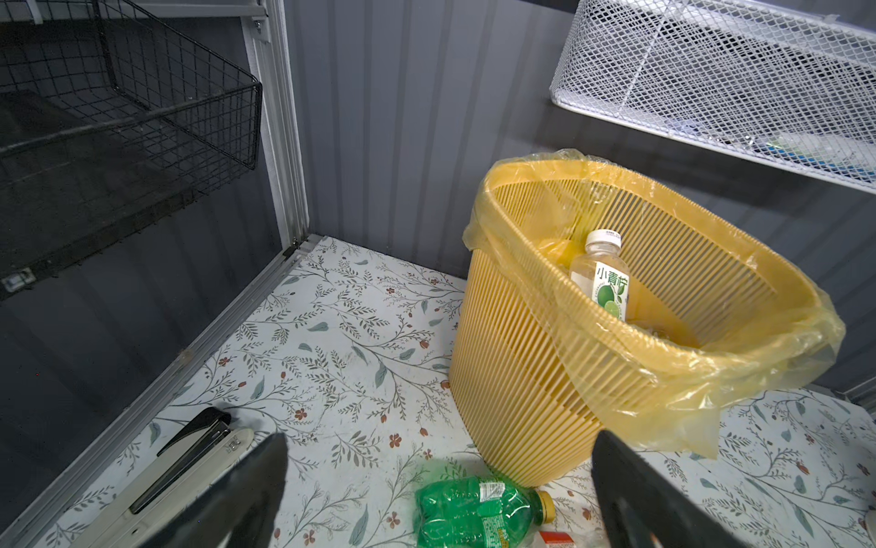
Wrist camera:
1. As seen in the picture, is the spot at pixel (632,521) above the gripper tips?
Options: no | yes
no
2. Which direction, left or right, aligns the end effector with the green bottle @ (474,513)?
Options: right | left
right
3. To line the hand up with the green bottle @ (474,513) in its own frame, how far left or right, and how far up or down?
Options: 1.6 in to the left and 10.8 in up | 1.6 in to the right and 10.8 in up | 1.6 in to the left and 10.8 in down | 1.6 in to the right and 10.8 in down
1.6 in to the right and 10.8 in down
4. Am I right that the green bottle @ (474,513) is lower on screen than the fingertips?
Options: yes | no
yes
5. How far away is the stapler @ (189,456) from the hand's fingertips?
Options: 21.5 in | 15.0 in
15.0 in
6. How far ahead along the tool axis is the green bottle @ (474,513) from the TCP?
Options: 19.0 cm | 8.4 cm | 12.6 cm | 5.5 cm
12.6 cm
